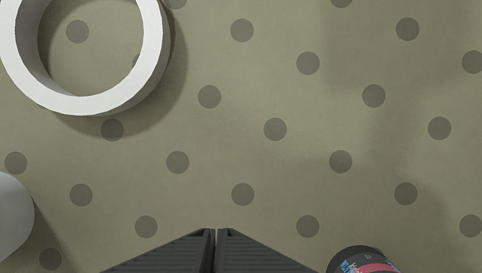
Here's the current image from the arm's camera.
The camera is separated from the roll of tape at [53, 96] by 8.8 inches.
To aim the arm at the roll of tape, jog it 4.0 inches to the left and 1.6 inches up.
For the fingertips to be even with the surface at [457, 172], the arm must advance 3.8 inches.
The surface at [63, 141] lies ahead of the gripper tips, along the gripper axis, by 4.1 inches.
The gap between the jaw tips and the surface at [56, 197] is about 5.8 inches.
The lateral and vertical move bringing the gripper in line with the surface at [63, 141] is 4.2 inches to the left and 0.2 inches up.
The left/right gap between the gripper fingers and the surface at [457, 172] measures 5.9 inches to the right.
